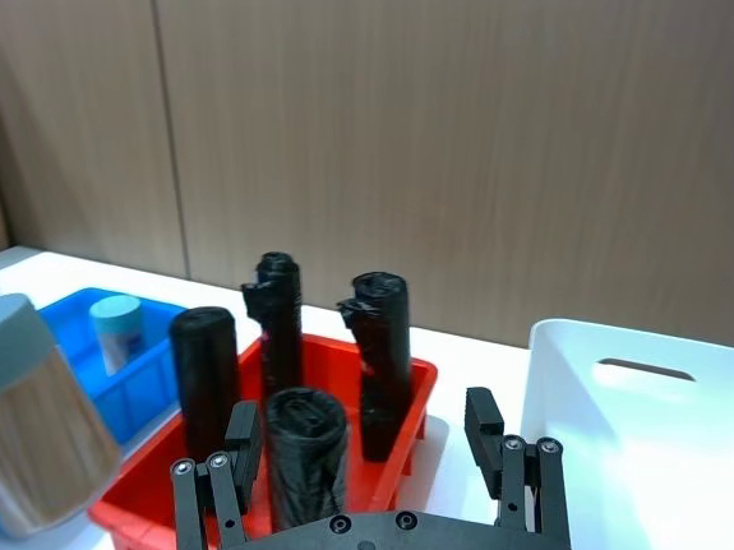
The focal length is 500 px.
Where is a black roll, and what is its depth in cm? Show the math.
Location: (307, 424)
Endpoints: (268, 459), (346, 457)
Size in pixels = √((346 − 268)² + (459 − 457)²) = 78 px
Actual size ≈ 3.9 cm
Distance from the camera = focal length × actual size ÷ size in pixels = 500 × 3.9 ÷ 78 = 25.0 cm
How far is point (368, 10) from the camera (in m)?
0.540
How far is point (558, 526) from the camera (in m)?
0.115
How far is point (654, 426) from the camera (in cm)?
43.3
